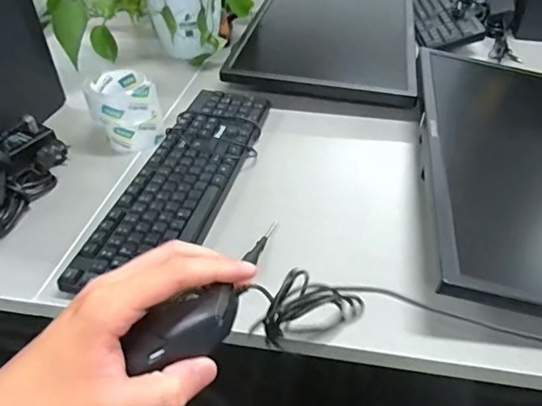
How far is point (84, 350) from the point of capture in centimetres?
26.0

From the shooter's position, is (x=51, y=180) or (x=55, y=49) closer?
(x=51, y=180)

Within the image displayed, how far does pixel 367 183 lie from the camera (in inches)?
26.68

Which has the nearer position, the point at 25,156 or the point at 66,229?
the point at 66,229

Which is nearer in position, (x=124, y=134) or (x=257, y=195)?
(x=257, y=195)

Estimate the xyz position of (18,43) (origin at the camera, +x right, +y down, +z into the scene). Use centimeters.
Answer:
(-37.0, -23.5, 72.0)

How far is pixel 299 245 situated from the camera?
58.1 cm

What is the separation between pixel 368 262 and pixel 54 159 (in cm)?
46.0

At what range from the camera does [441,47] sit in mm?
974

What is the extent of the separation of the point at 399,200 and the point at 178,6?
0.571m

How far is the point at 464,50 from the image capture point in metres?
1.013

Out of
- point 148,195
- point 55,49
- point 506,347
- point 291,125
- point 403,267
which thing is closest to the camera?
point 506,347

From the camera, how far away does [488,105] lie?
1.069 metres

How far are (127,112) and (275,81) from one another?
10.55 inches

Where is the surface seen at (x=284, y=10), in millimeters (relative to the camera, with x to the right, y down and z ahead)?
(44, -635, 1561)

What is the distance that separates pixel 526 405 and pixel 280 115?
3.123 feet

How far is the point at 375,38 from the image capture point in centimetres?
160.0

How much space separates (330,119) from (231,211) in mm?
275

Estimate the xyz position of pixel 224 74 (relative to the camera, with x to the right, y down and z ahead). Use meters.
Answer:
(-0.078, -0.218, 0.811)

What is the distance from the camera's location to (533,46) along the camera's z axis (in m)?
1.028

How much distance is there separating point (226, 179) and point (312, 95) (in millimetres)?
311

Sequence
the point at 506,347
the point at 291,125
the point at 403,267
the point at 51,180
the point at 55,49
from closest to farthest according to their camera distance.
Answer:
1. the point at 506,347
2. the point at 403,267
3. the point at 51,180
4. the point at 291,125
5. the point at 55,49

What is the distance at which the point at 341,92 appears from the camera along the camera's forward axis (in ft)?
2.851
